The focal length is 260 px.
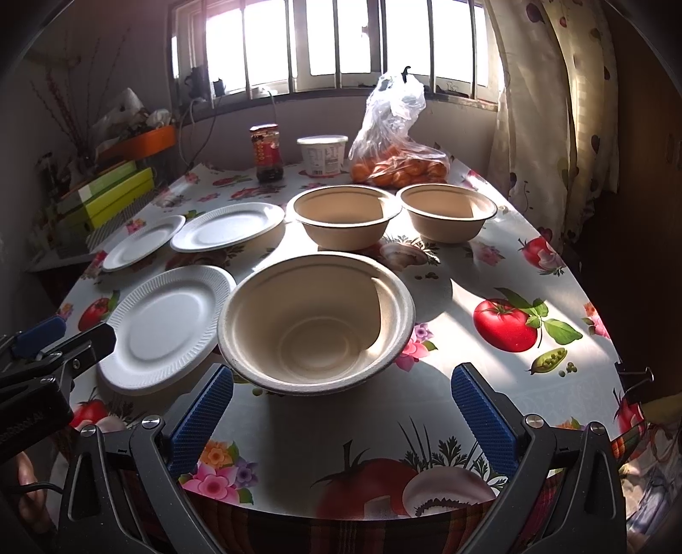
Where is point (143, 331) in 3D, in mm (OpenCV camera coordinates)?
(-208, 44, 217)

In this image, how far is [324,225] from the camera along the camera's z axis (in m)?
0.249

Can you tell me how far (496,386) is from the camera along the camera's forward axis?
6.34 inches

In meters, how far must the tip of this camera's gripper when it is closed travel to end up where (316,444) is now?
0.063

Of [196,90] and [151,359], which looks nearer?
[151,359]

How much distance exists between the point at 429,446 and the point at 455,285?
0.165m

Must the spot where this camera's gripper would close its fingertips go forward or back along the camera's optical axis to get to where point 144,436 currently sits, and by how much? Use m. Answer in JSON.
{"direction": "back", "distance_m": 0.076}

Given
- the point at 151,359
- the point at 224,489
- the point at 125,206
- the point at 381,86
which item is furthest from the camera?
the point at 125,206

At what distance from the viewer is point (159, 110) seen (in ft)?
1.725

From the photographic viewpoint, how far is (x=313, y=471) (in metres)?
0.128

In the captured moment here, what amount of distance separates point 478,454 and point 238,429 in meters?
0.157

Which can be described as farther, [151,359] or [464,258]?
[464,258]

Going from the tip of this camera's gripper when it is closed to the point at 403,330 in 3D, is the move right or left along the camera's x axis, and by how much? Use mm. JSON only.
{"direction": "right", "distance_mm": 36}

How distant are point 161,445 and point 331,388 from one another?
84mm

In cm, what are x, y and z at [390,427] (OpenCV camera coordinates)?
(3.2, 8.7, 14.8)

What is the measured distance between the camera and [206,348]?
0.184 metres

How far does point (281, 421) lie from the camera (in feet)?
0.506

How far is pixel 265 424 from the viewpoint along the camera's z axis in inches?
6.00

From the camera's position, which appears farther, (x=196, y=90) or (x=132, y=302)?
(x=196, y=90)

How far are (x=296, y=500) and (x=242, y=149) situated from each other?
873 mm

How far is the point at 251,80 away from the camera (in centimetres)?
59.3

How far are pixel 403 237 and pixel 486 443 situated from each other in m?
0.287

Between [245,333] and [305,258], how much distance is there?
0.082 m

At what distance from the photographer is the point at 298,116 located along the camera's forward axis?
0.656m

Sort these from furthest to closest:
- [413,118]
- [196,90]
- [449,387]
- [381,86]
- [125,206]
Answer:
[196,90] > [125,206] > [381,86] > [413,118] > [449,387]

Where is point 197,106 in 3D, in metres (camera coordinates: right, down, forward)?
(-0.482, -0.617, 0.622)

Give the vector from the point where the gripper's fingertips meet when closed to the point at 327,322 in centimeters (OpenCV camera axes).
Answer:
(-1.2, -0.9, 9.0)
